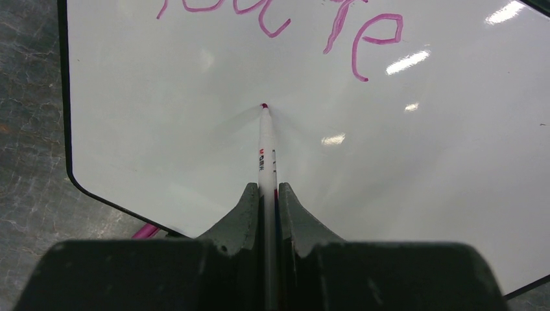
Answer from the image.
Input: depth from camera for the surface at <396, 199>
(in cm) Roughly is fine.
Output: 21 cm
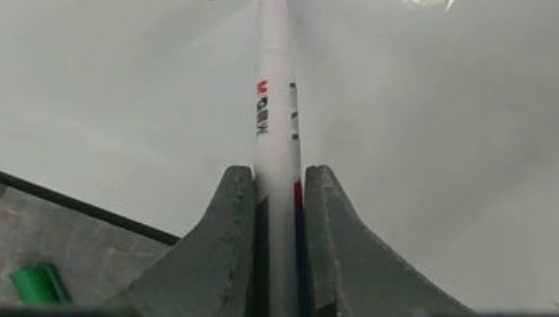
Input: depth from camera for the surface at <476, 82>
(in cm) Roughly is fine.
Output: 20 cm
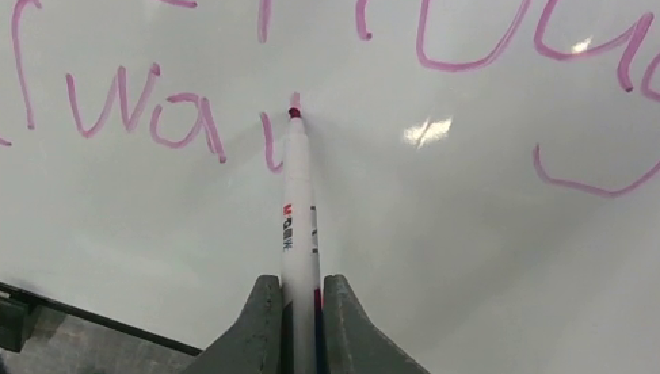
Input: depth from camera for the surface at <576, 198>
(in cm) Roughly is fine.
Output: 19 cm
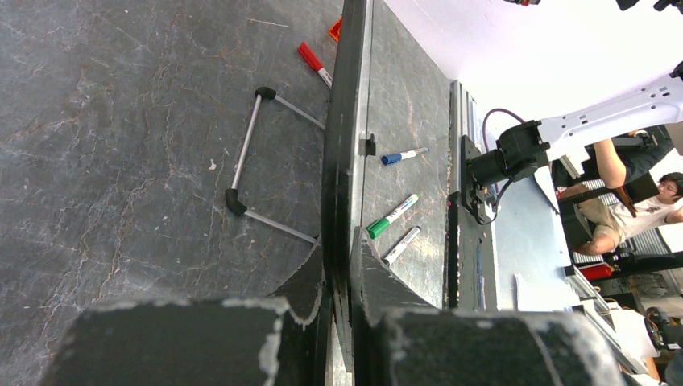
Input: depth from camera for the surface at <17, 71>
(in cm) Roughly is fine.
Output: 23 cm
